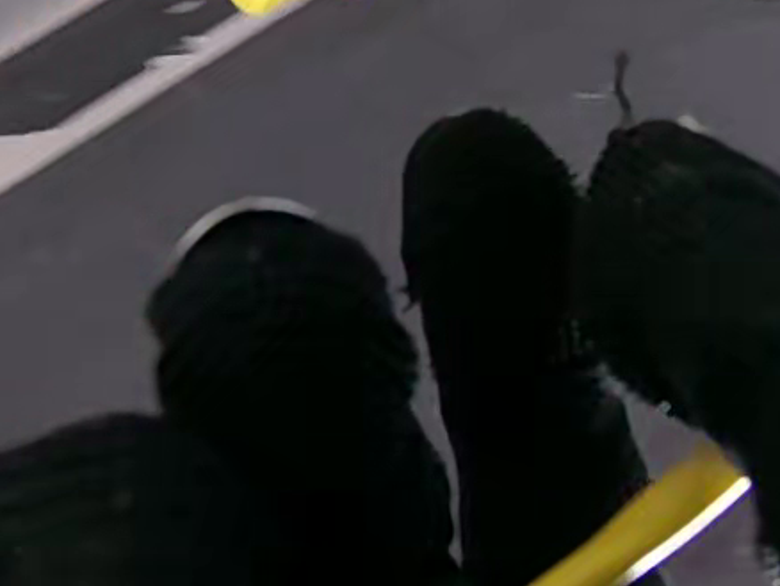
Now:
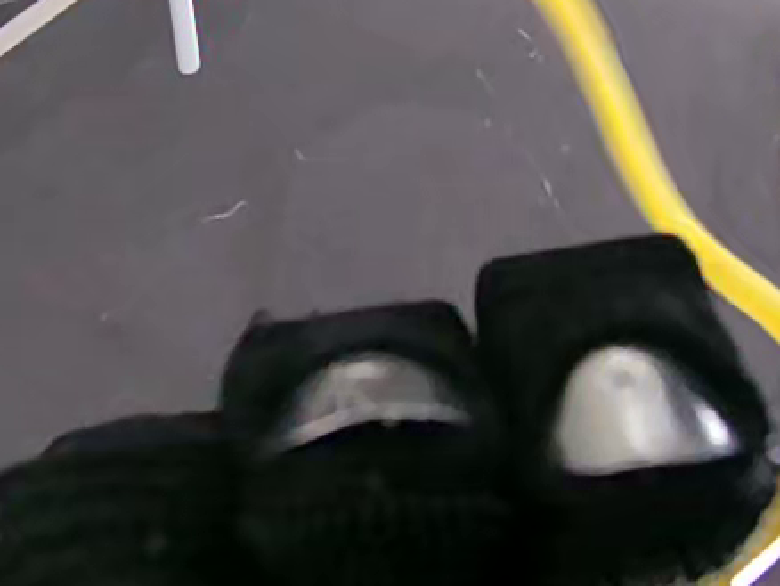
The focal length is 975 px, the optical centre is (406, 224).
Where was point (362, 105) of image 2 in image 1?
[732, 16]
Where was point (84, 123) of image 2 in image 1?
out of view
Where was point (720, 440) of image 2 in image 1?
moved
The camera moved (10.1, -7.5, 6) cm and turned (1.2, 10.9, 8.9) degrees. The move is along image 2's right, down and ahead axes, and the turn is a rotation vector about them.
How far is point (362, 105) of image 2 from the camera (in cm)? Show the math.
Same point in image 1: (732, 16)
Lens distortion: small
Corrected for the turn = (732, 16) rotated by (-1.2, -10.9, -8.9) degrees = (503, 13)
Shift in x = 503 - 362 = 141 px
Pixels from centre = 503 - 406 = 97 px
Depth = (focal length * move right - pixels from centre * move ahead) / shift = (975 * 10.1 - 97 * 6) / 141 = (9847.5 - 582) / 141 = 9265.5 / 141 = 65.7 cm
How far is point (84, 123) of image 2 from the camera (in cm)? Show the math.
Same point in image 1: out of view, so can't triangulate
Depth ≈ 57.1 cm
